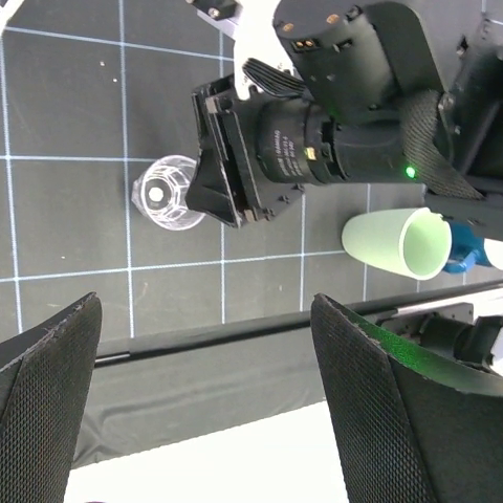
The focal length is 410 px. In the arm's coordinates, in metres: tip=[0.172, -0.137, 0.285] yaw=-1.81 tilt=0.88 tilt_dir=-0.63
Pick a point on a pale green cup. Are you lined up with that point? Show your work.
Pale green cup: pixel (399, 244)
Where the gripper would land, going straight down: (89, 251)
Offset right in the image ≈ 0.296 m
Offset up in the image ≈ 0.005 m
Image right, in the arm's axes = (cos(yaw), sin(yaw)) = (cos(-1.81), sin(-1.81)) = (-0.237, -0.972)
Image up, in the arm's axes = (-sin(yaw), cos(yaw)) = (0.972, -0.237)
Move = offset right * image right + offset up * image up = 0.296 * (-0.237, -0.972) + 0.005 * (0.972, -0.237) = (-0.065, -0.289) m
Target = tip + move = (0.172, -0.137) + (-0.065, -0.289) = (0.107, -0.426) m
Length of the move = sqrt((-0.065)^2 + (-0.289)^2) = 0.296 m
Lined up (within 0.02 m)? 0.296 >= 0.02, so no
